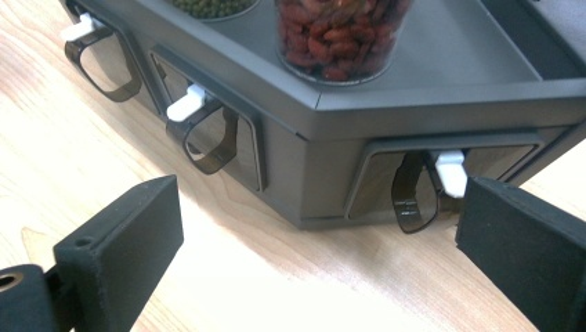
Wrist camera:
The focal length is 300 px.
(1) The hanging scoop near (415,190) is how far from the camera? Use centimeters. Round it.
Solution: 17 cm
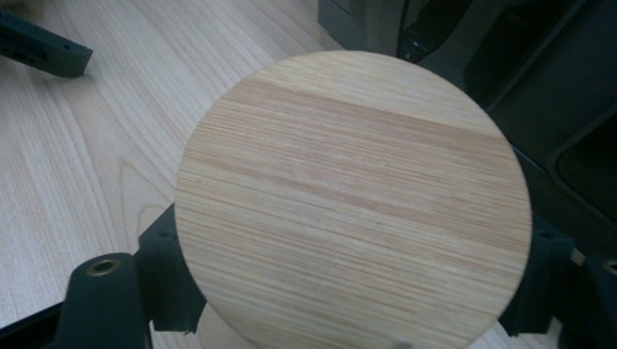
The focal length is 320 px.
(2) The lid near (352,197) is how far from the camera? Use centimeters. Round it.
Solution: 6 cm
